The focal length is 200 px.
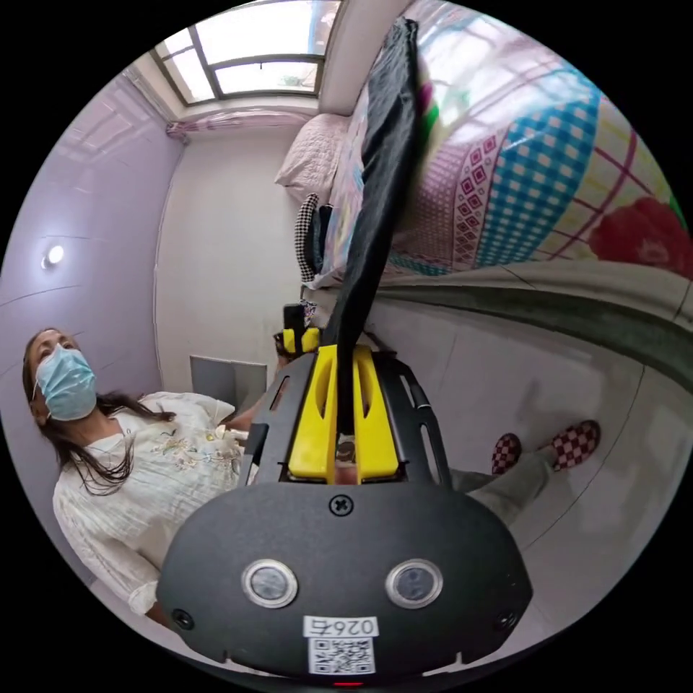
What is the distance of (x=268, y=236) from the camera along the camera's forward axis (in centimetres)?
220.6

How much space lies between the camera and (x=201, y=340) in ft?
8.744

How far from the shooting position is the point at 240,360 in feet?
9.425

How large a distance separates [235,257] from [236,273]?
22.0cm

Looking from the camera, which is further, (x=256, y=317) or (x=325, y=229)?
(x=256, y=317)

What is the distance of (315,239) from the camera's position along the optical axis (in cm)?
117.8

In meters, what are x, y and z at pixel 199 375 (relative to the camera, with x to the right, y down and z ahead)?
(-2.338, 0.396, 2.856)

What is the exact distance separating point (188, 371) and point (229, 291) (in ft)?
5.309

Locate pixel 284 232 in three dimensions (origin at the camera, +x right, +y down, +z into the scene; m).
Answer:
(-0.704, -1.460, 2.207)

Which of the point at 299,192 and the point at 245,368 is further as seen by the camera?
the point at 245,368

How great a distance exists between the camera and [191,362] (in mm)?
2757

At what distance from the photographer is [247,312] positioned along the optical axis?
259.0 cm

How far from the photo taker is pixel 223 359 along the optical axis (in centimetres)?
283.0

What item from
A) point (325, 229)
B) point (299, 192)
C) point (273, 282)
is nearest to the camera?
point (325, 229)

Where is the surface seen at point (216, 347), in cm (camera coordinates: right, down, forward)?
(-188.7, -6.0, 273.9)

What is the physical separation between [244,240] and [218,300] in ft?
2.938

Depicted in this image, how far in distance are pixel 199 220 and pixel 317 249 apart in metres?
2.156

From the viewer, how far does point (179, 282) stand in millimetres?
2251

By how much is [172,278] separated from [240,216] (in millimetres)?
1334

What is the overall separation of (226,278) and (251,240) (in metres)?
0.607

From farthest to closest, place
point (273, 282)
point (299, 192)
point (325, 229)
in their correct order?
point (273, 282) > point (299, 192) > point (325, 229)

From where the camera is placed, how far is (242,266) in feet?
7.632

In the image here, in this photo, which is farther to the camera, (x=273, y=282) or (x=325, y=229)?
(x=273, y=282)
